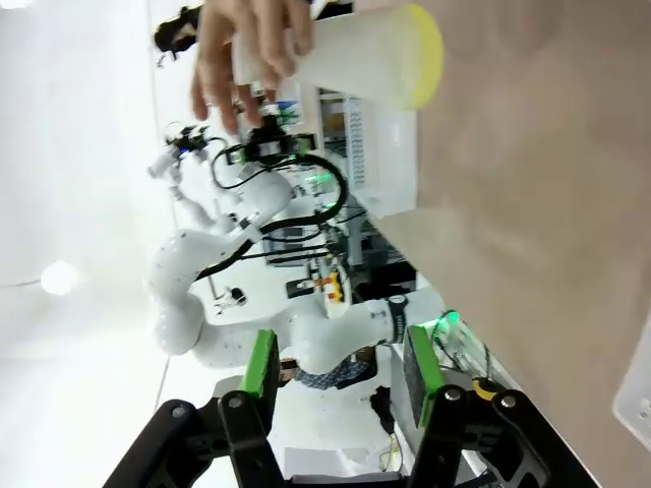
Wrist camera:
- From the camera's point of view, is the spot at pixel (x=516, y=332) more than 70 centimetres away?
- No
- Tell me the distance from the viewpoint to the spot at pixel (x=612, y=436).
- About 24.1 centimetres.
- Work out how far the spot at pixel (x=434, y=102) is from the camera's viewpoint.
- Looks like 52.5 centimetres.
